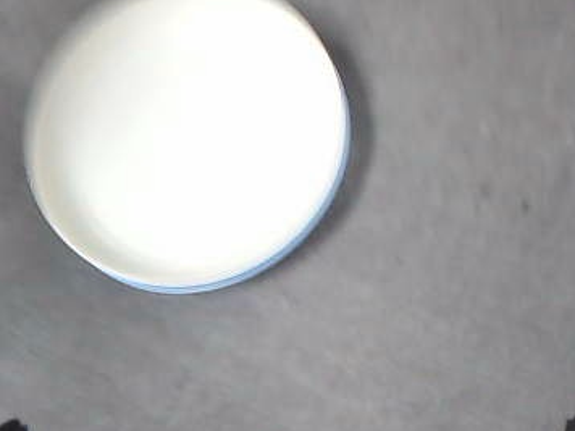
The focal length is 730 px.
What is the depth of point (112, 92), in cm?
50.8
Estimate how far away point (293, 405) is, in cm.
41.8
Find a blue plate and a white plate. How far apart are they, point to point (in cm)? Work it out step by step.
Blue plate: at (299, 239), depth ≈ 43.0 cm
White plate: at (186, 125), depth ≈ 48.4 cm
Gap in the image plane ≈ 10.8 cm
Depth gap = 48.4 − 43.0 = 5.4 cm
Straight-line distance = √(gap in the image plane² + depth gap²) = √(10.8² + 5.4²) = 12.1 cm
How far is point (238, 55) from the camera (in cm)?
48.7
